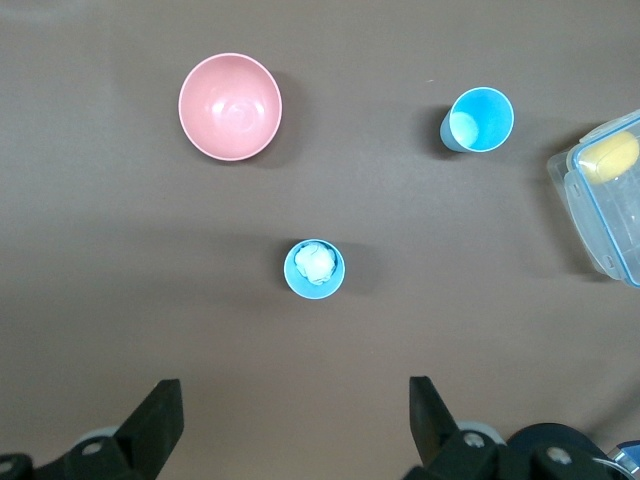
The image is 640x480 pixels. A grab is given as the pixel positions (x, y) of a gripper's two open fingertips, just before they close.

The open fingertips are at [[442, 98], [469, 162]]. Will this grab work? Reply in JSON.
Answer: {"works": true}

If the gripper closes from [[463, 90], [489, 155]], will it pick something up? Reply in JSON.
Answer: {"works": true}

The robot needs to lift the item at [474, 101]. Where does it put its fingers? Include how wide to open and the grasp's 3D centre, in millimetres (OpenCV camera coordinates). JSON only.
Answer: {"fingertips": [[458, 91], [490, 155]], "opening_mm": 90, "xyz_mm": [192, -149, 487]}

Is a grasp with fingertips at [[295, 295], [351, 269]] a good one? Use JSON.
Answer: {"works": true}

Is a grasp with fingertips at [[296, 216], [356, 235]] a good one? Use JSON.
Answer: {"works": false, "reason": "misses"}

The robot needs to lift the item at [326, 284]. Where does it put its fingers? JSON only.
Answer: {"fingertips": [[280, 261], [334, 295]]}

